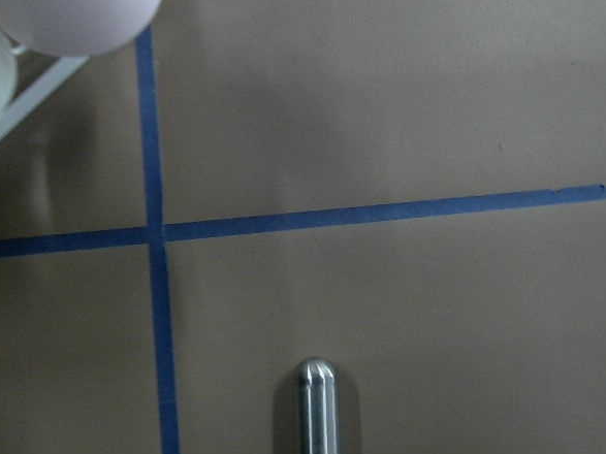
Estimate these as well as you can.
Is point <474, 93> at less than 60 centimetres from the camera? yes
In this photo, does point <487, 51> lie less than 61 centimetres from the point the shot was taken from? yes
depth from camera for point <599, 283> Point <599, 283> is at a depth of 28.2 centimetres.
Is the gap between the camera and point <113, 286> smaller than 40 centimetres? yes
